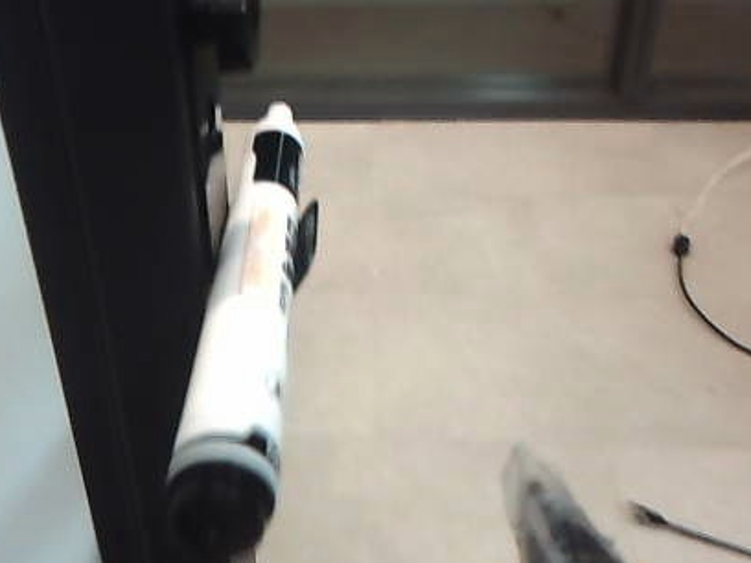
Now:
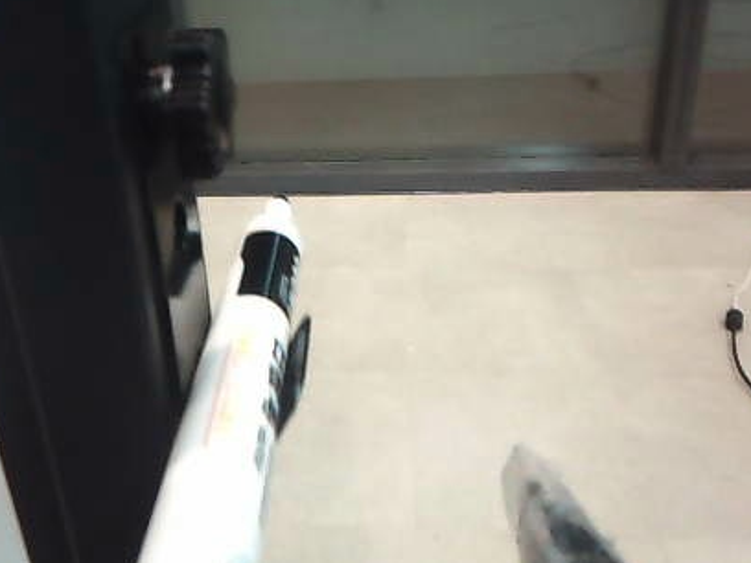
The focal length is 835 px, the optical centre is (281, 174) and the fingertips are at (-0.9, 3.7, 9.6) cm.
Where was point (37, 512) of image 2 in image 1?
[79, 378]
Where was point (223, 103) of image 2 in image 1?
[255, 10]
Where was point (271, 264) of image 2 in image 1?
[278, 157]
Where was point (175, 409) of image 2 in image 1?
[208, 267]
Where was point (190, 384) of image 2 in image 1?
[217, 250]
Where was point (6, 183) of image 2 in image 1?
[77, 75]
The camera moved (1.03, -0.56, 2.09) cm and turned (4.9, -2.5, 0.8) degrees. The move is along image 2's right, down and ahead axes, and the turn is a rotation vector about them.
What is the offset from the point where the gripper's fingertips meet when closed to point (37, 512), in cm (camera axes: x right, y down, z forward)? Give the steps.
Same point in image 1: (79, 378)
Lens distortion: small
With the camera's turn undone = (79, 378) rotated by (-4.9, 2.5, -0.8) degrees = (116, 456)
Parallax in x = 116 - 37 = 79 px
Pixels from centre = 116 - 281 = -165 px
Depth = (focal length * move right - pixels from centre * move ahead) / parallax = (835 * 1.03 - (-165) * 2.09) / 79 = (860.05 - (-344.85)) / 79 = 1204.9 / 79 = 15.3 cm
Right of the camera = (x - centre x) * depth / focal length = (37 - 281) * 15.3 / 835 = -4.5 cm
Down from the camera = (y - centre y) * depth / focal length = (512 - 174) * 15.3 / 835 = 6.2 cm
Offset = (right, down, depth) - fingertips = (-4.5, 6.2, 15.3) - (-0.9, 3.7, 9.6) = (-3.6, 2.5, 5.7) cm
Is that point where the fingertips would close? no
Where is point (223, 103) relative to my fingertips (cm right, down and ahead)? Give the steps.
Same point in image 1: (255, 10)
Lens distortion: small
With the camera's turn undone = (255, 10) rotated by (-4.9, 2.5, -0.8) degrees = (290, 83)
Parallax in x = 290 - 223 = 67 px
Pixels from centre = 290 - 281 = 9 px
Depth = (focal length * move right - pixels from centre * move ahead) / parallax = (835 * 1.03 - 9 * 2.09) / 67 = (860.05 - 18.81) / 67 = 841.24 / 67 = 12.6 cm
Right of the camera = (x - centre x) * depth / focal length = (223 - 281) * 12.6 / 835 = -0.9 cm
Down from the camera = (y - centre y) * depth / focal length = (103 - 174) * 12.6 / 835 = -1.1 cm
Offset = (right, down, depth) - fingertips = (-0.9, -1.1, 12.6) - (-0.9, 3.7, 9.6) = (0.0, -4.8, 3.0) cm
Is that point where the fingertips would close? no
